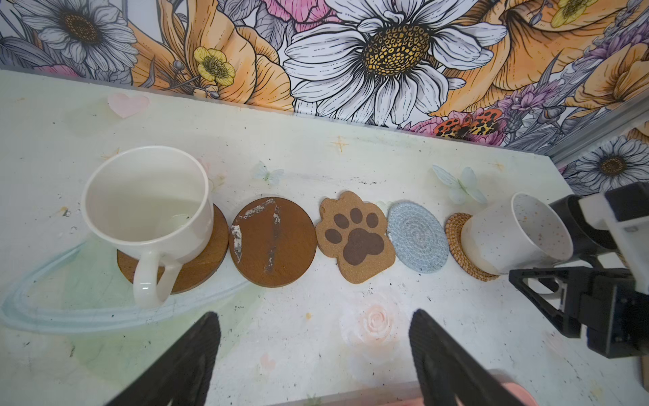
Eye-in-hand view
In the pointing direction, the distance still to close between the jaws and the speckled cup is 17.6cm.
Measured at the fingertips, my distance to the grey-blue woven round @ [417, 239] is 30.1cm.
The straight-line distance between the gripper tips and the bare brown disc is 19.8cm.
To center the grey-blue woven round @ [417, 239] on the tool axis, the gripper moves 16.0cm to the right and 12.5cm down.
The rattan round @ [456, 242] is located 35.6cm from the end effector's fingertips.
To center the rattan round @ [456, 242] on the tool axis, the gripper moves 23.0cm to the right and 13.9cm down.
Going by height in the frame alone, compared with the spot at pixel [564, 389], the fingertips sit higher.
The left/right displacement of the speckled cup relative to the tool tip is 24.7cm to the right.
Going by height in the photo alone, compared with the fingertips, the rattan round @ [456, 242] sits higher.
